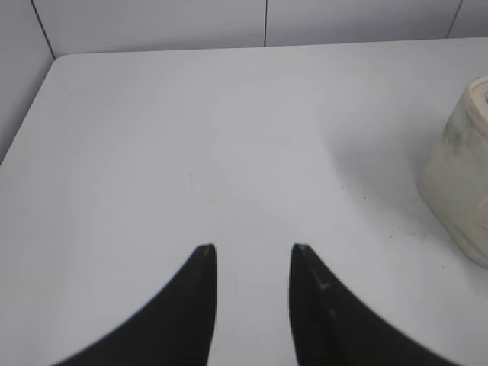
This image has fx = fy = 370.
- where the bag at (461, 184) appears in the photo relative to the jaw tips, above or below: above
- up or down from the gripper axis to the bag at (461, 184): down
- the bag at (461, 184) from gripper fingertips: 13.1 in
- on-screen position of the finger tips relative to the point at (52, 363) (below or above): above
